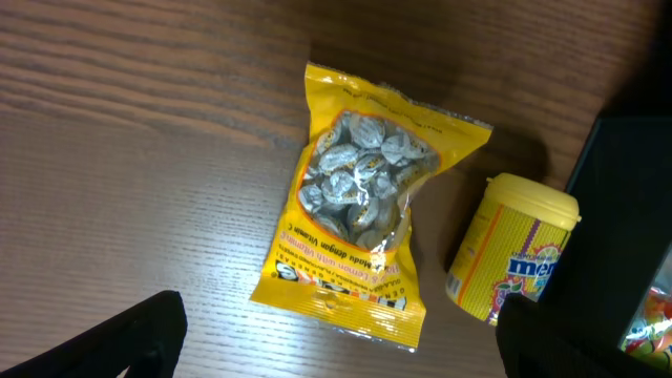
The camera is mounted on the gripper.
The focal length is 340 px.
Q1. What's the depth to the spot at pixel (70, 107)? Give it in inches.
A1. 8.4 in.

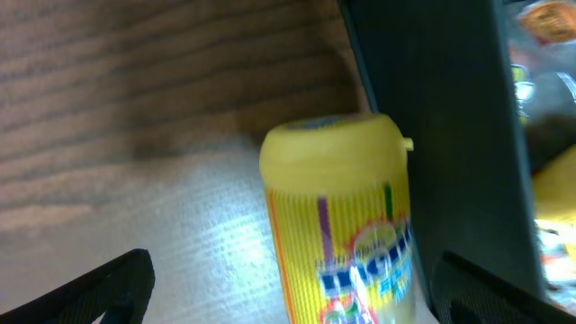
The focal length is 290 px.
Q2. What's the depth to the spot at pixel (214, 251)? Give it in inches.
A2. 6.0 in.

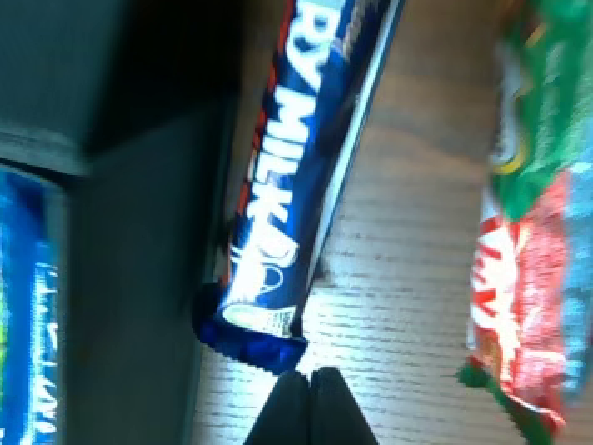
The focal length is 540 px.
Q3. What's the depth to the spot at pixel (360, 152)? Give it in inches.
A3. 5.9 in.

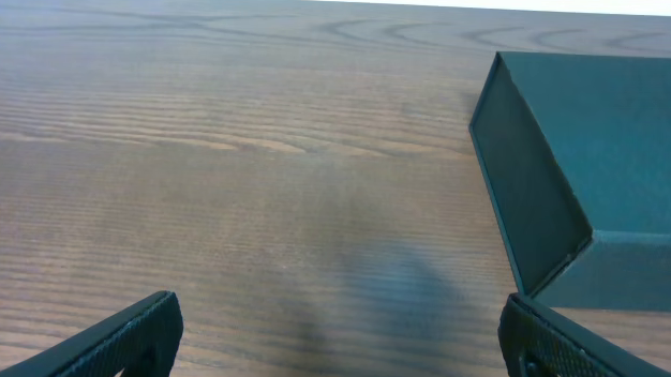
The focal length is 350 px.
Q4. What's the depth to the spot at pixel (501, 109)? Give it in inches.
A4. 10.8 in.

